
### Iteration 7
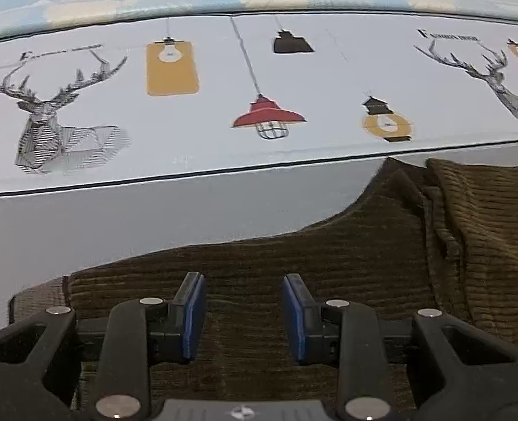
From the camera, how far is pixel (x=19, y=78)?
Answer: roughly 46.2 cm
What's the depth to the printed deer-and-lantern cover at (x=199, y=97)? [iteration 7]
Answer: roughly 46.1 cm

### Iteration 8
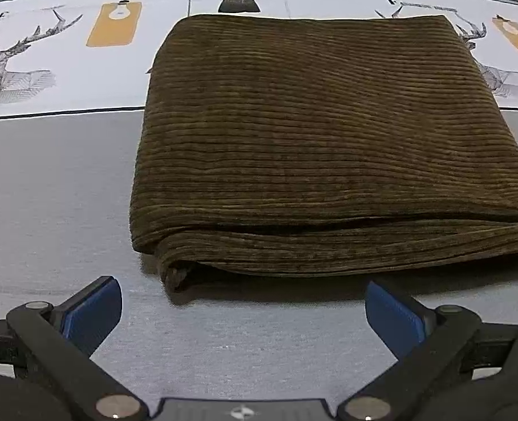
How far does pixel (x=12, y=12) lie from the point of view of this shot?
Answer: roughly 52.0 cm
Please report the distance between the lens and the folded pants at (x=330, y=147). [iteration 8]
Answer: roughly 29.3 cm
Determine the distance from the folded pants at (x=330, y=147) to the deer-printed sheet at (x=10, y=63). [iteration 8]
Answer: roughly 41.3 cm
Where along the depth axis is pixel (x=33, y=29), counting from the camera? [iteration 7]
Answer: roughly 53.3 cm
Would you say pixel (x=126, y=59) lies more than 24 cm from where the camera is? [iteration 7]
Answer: yes
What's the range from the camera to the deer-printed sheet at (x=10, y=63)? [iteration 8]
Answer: roughly 44.1 cm
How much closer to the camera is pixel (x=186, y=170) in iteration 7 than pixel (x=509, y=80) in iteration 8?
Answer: 7.6 cm
